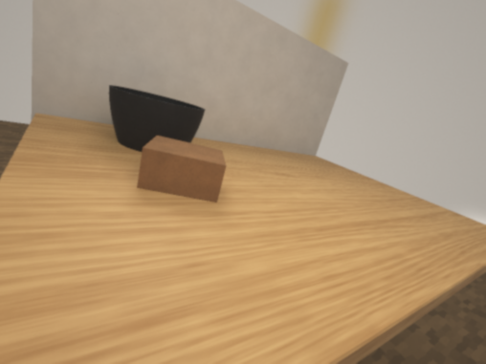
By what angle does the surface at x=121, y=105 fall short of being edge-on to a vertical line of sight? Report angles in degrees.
10 degrees.
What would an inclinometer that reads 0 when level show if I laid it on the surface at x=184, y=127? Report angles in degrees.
78 degrees.
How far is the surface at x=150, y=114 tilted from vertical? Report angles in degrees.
9 degrees.
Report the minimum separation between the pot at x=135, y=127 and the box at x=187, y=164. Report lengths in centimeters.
8.3 centimeters.
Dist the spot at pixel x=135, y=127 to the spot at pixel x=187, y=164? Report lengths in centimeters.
24.7 centimeters.
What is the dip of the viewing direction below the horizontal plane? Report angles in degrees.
17 degrees.
